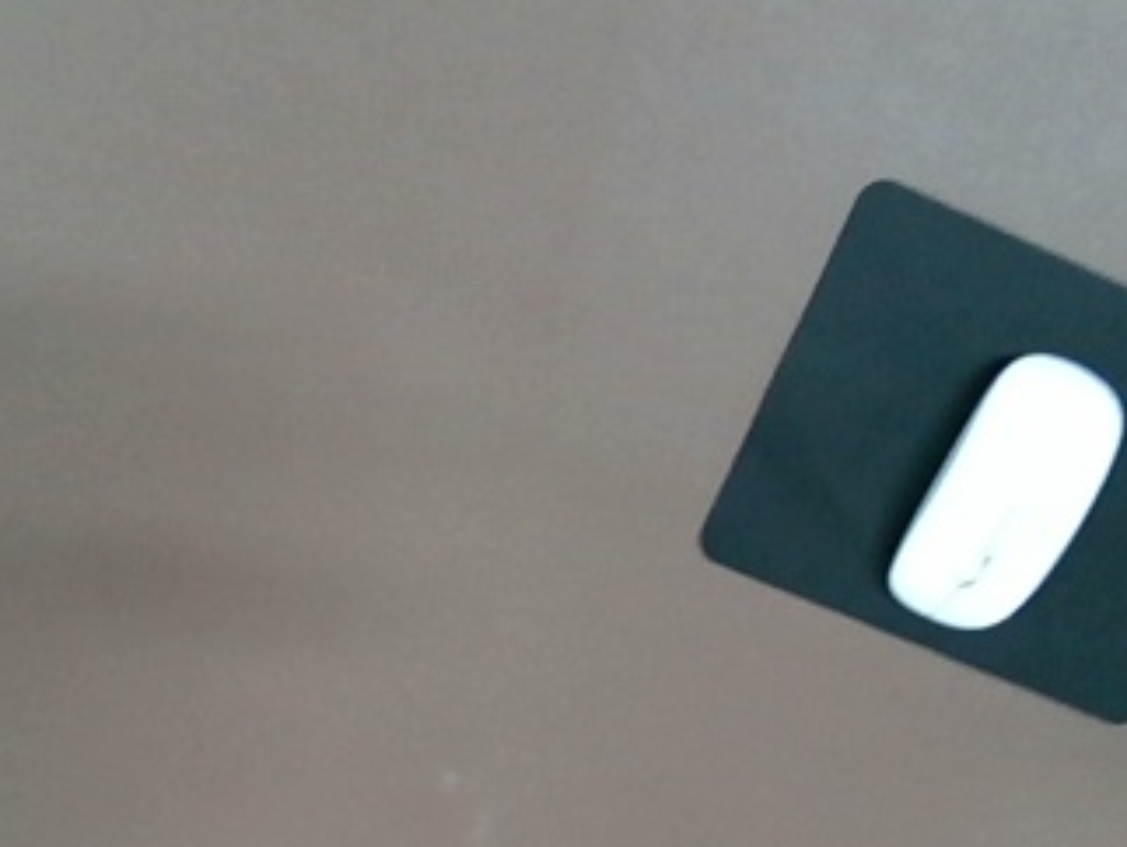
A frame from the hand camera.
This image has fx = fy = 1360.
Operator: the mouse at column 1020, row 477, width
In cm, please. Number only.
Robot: 6.0
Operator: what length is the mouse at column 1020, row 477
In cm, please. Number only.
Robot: 11.2
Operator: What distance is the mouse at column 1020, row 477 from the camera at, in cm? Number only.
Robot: 52.0
